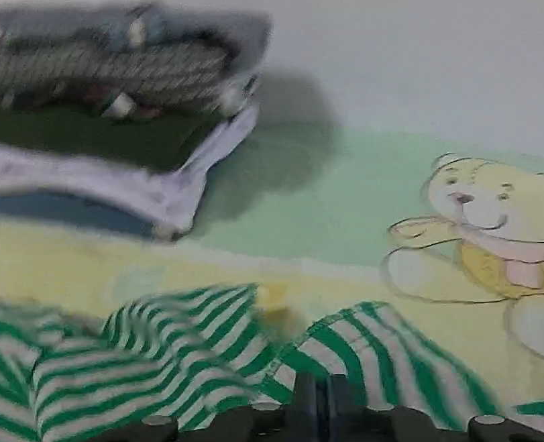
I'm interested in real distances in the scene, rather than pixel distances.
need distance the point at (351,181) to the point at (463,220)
Approximately 0.107 m.
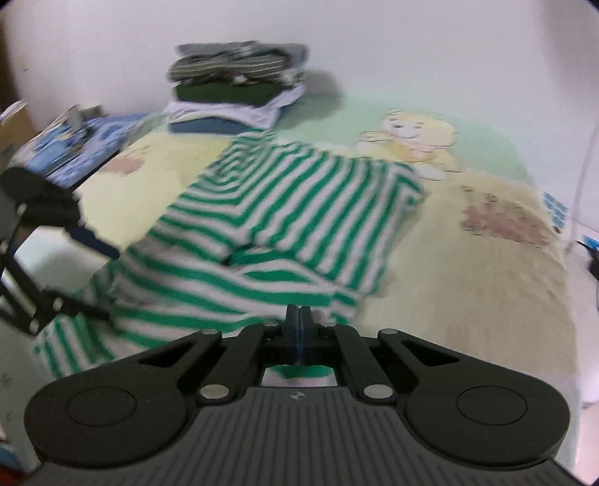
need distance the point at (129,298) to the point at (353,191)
Approximately 0.227 m.
